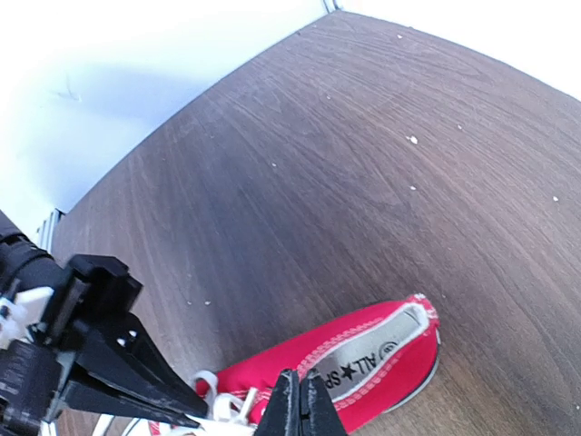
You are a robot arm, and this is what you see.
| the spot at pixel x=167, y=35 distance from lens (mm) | 440 |
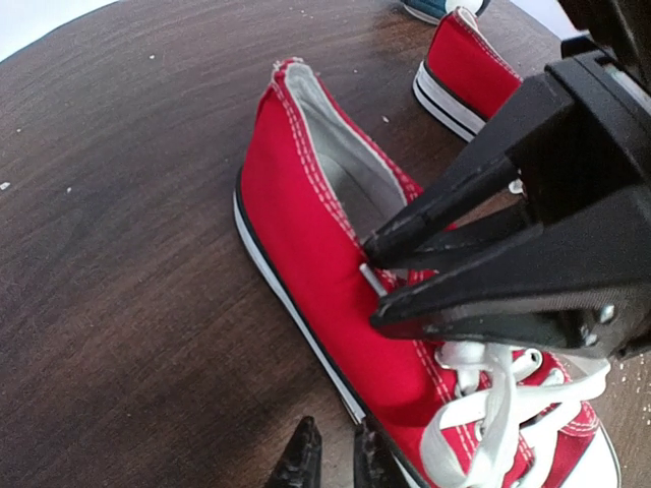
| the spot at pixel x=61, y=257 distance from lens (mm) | 134 |
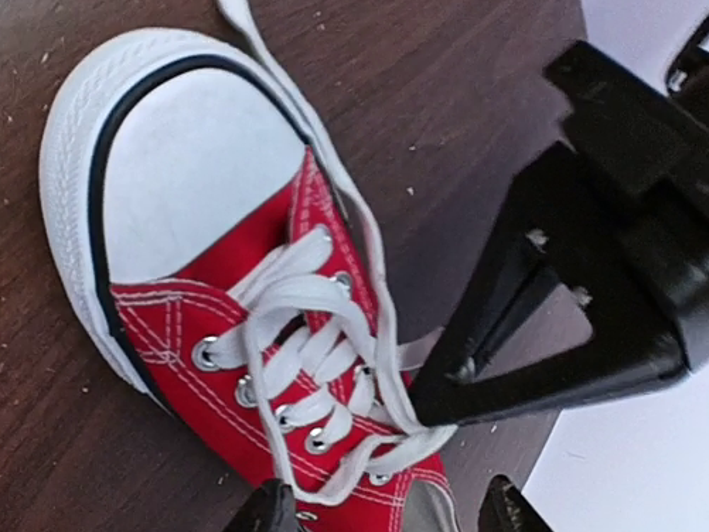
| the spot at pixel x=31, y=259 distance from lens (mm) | 114 |
